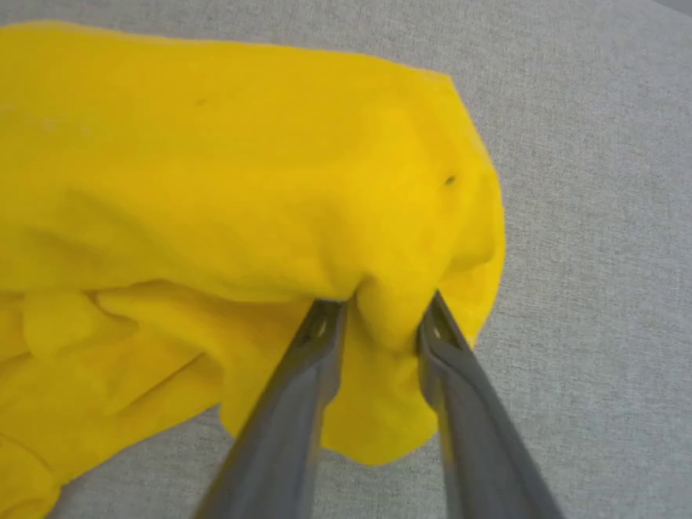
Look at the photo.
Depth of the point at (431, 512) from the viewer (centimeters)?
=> Looks like 13.2 cm.
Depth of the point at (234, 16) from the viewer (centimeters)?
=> Looks like 16.7 cm.
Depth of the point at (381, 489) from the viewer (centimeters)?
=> Looks like 13.3 cm.
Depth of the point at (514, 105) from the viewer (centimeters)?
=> Looks like 18.1 cm.
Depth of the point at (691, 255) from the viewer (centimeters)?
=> Looks like 17.9 cm.
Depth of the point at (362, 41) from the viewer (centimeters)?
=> Looks like 17.6 cm.
